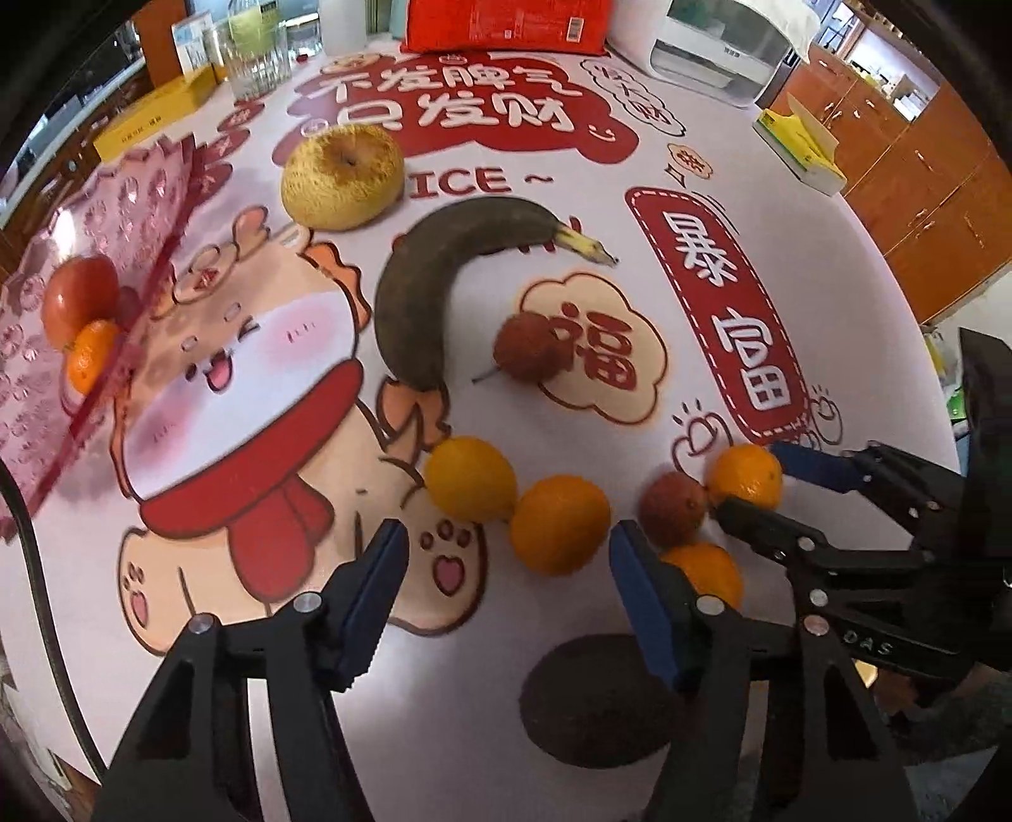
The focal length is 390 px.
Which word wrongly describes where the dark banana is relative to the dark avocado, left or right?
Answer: right
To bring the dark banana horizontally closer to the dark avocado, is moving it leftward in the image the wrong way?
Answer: yes
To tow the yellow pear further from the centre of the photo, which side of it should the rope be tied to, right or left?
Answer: left
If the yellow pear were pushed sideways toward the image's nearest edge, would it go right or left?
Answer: left
